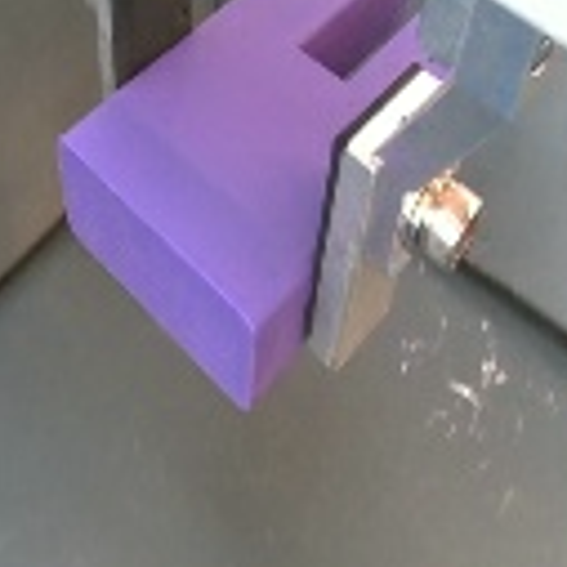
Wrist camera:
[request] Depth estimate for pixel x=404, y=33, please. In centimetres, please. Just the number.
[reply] 17.1
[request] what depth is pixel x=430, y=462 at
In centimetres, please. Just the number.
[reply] 28.1
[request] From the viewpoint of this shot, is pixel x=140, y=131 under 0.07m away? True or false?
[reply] False.
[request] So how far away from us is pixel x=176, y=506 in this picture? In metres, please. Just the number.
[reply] 0.261
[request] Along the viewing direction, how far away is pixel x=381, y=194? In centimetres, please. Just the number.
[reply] 11.3
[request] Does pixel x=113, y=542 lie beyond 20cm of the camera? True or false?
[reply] True.
